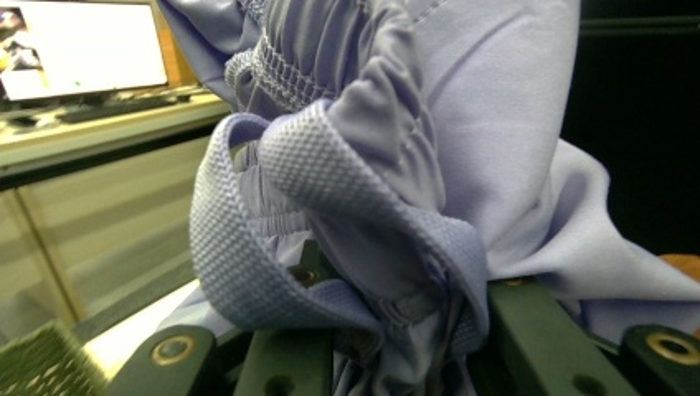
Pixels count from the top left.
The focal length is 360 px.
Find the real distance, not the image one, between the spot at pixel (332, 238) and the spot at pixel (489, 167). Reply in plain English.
distance from the spot at pixel (332, 238) to the spot at pixel (489, 167) is roughly 0.038 m
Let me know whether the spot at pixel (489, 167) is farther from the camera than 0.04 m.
Yes
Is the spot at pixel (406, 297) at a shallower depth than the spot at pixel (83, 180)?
Yes
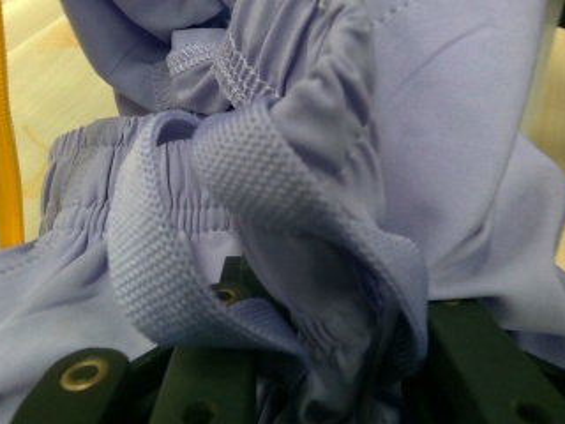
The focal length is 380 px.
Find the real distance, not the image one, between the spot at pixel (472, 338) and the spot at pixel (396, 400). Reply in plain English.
distance from the spot at pixel (472, 338) to the spot at pixel (396, 400) is roughly 0.021 m
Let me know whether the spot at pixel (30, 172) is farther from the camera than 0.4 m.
No
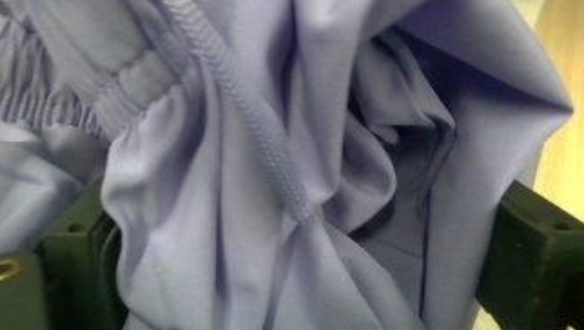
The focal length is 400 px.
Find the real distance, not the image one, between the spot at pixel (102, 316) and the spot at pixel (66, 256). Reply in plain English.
distance from the spot at pixel (102, 316) to the spot at pixel (66, 256) is roughly 0.012 m
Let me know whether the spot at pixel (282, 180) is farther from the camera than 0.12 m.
No
